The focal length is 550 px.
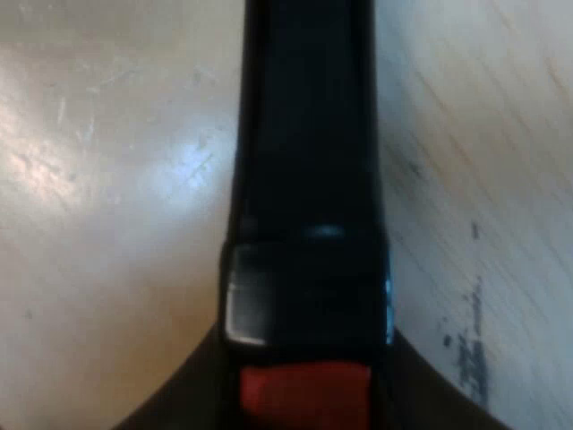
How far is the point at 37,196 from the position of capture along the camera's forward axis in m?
0.123

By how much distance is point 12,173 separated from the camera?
4.83 inches

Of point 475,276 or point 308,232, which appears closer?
point 308,232

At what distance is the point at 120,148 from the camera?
12.4 cm

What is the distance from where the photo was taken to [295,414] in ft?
0.267

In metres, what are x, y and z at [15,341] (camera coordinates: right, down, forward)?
(-0.063, 0.026, 0.125)

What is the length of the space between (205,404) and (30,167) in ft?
0.258

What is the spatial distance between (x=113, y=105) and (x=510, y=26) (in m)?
0.094

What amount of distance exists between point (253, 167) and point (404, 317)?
64 mm

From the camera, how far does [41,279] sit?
0.125m

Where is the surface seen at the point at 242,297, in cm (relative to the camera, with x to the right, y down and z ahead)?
(-0.8, 1.1, 8.3)

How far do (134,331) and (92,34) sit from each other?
6.7 centimetres

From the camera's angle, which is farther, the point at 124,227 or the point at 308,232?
the point at 124,227

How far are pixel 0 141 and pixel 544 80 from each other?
0.126 meters

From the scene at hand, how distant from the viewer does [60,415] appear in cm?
12.7

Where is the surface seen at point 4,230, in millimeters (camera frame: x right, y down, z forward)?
(-65, 1, 123)

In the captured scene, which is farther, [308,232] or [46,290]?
[46,290]

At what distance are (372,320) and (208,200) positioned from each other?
5.8 cm

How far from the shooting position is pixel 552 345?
136mm

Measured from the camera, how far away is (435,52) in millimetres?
129

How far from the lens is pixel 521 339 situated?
13.5 cm
